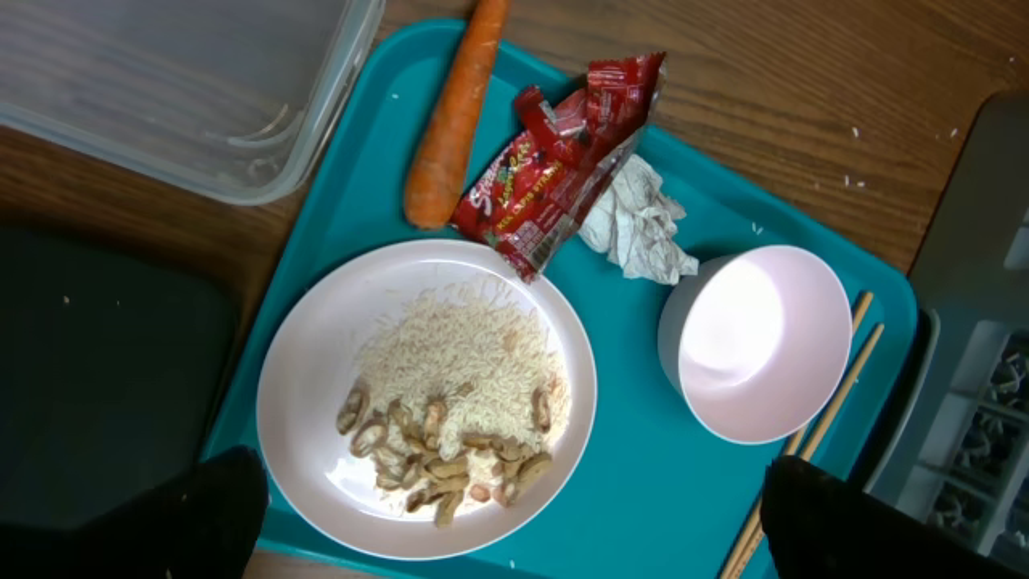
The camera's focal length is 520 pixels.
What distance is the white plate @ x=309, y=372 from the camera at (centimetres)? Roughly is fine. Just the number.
28

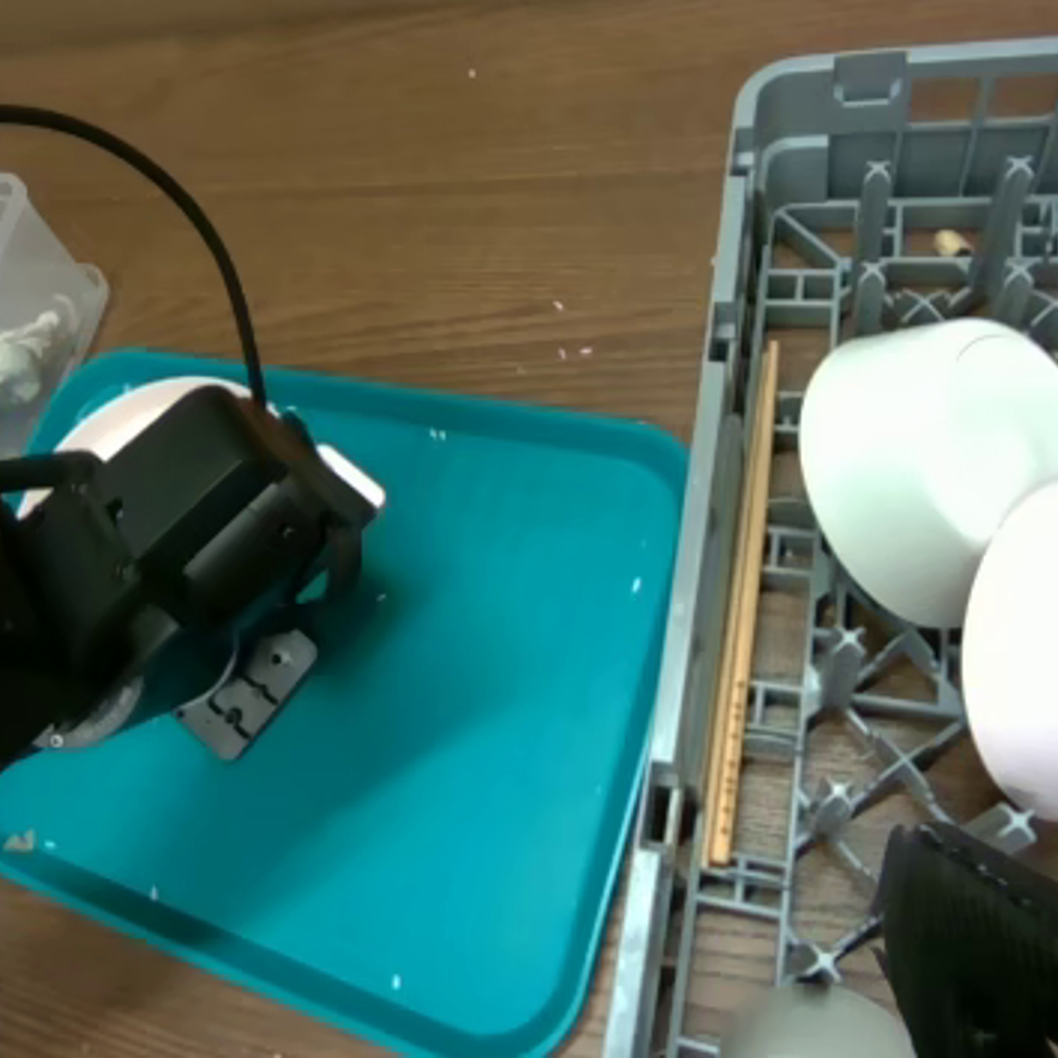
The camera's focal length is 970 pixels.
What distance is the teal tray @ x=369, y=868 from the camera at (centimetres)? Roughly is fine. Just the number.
44

